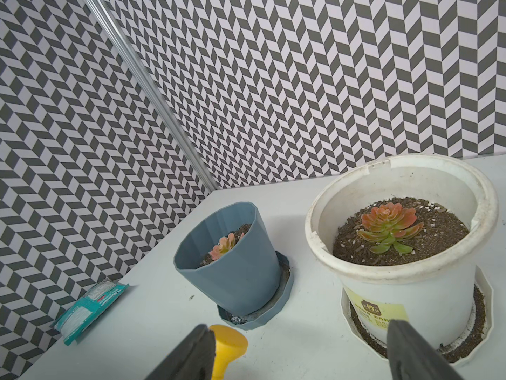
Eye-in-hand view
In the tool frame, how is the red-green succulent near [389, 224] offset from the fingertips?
4.2 in to the right, 1.8 in down, 5.6 in forward
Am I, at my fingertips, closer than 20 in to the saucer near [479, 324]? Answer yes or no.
yes
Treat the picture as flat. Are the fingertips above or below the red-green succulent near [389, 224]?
below
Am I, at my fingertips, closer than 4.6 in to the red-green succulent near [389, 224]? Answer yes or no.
no
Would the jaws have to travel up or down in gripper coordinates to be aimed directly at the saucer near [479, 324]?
down
